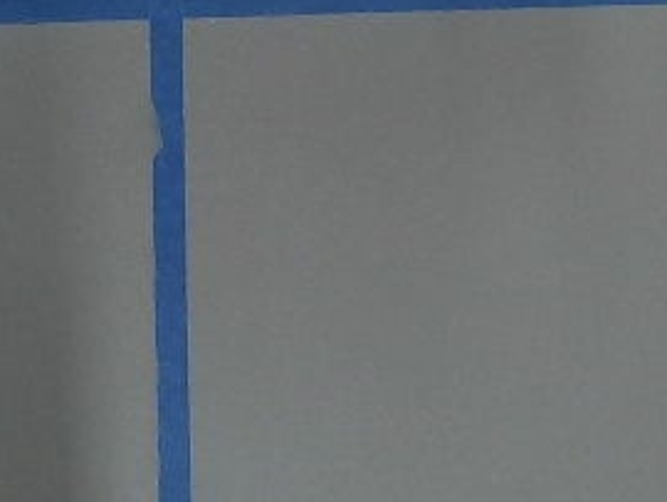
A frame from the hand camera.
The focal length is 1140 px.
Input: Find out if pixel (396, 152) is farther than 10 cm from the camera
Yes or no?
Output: Yes
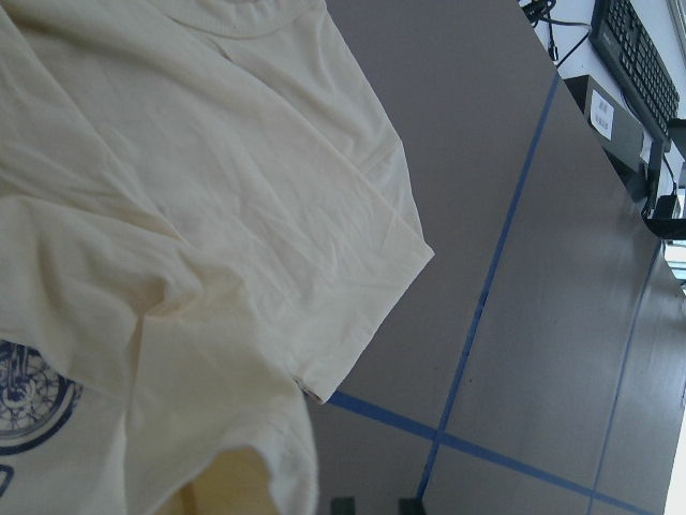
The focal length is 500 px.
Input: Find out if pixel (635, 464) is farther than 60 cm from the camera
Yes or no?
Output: Yes
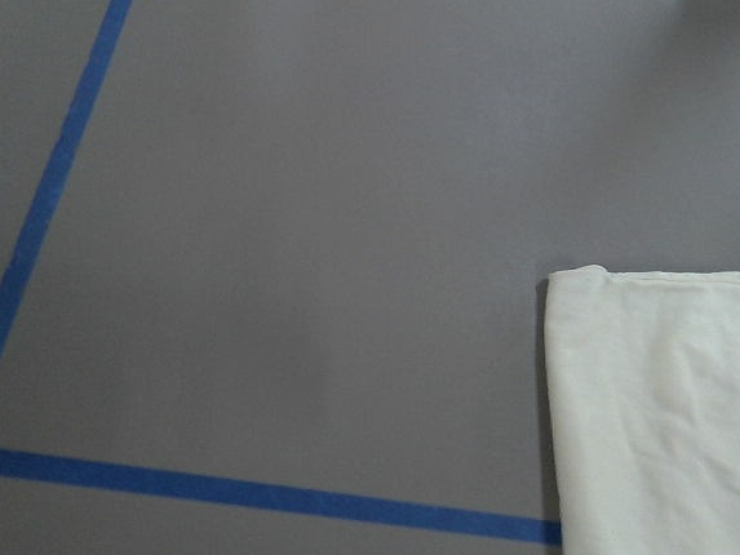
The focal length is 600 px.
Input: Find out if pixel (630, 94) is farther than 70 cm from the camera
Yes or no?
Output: No
